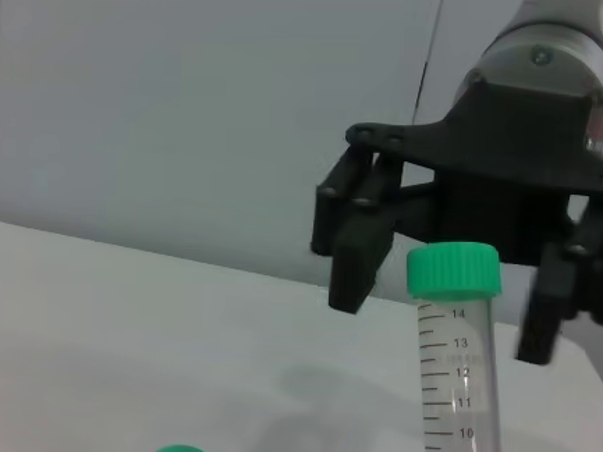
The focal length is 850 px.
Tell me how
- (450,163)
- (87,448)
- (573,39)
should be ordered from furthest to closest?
(87,448) → (573,39) → (450,163)

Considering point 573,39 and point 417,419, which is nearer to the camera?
point 573,39

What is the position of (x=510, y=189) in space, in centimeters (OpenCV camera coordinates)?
(6.8, -1.2, 28.0)

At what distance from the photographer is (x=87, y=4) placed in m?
0.743

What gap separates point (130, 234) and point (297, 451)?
1.162 ft

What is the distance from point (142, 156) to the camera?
2.565 ft

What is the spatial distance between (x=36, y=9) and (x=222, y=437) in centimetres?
43.7

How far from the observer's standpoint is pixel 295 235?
2.629 feet

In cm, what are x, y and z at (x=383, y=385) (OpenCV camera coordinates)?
(6.0, 11.7, 62.5)

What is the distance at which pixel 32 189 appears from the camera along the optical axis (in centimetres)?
79.4

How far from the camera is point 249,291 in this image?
749mm

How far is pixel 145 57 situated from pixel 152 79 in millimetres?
20

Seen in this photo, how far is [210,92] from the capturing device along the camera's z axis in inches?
30.03

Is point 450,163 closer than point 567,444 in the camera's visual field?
Yes

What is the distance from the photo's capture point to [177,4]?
2.432ft

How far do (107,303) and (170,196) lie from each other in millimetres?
162

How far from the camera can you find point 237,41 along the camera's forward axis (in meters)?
0.749

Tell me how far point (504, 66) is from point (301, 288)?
471 millimetres

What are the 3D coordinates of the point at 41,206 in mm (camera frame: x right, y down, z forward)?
(-248, -19, 799)

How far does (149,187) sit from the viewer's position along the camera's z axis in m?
0.790

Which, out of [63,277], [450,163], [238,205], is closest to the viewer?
[450,163]

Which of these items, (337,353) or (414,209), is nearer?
(414,209)

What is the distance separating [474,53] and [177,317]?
1.128 feet
